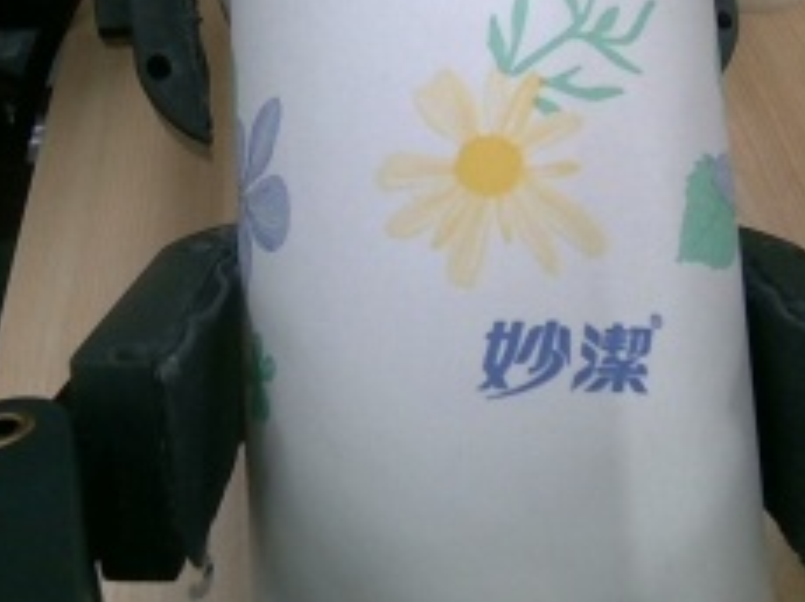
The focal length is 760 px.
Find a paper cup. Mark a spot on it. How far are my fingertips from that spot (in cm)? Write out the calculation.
Where the fingertips would meet: pixel (471, 282), depth ~ 11.2 cm
Paper cup: pixel (502, 456), depth ~ 6.9 cm
Ahead = object depth - fingertip depth = 6.9 - 11.2 = -4.3 cm
Right of the fingertips ~ -0.1 cm
Down from the fingertips ~ 1.3 cm
Straight-line distance = sqrt(ahead**2 + right**2 + down**2) = sqrt((-4.3)**2 + (-0.1)**2 + 1.3**2) = 4.5 cm
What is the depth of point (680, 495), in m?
0.071
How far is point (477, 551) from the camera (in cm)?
6.8
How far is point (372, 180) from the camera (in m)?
0.075
